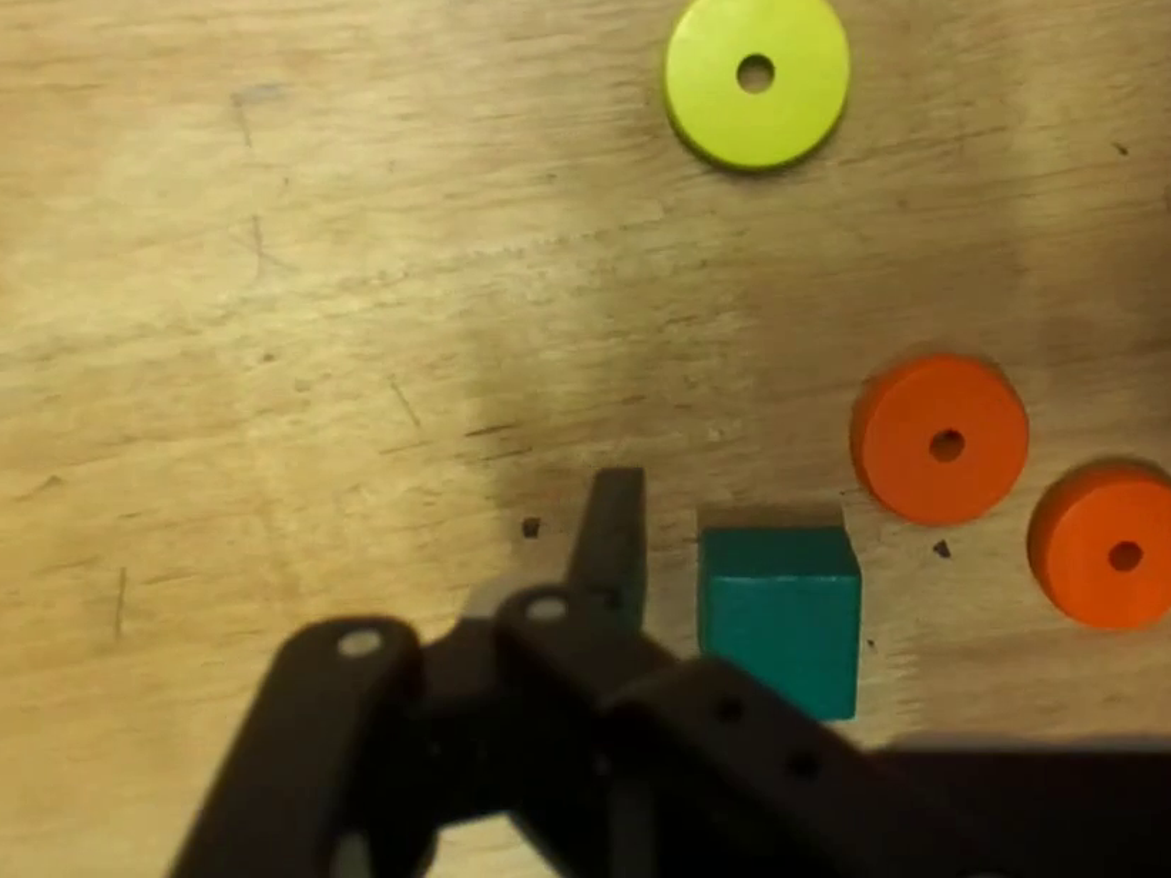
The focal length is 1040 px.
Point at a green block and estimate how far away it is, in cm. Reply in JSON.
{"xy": [784, 629], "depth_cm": 21.1}
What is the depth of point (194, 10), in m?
0.20
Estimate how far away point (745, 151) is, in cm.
20.1
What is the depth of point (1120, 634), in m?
0.24
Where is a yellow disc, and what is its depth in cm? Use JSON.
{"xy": [755, 71], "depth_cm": 20.1}
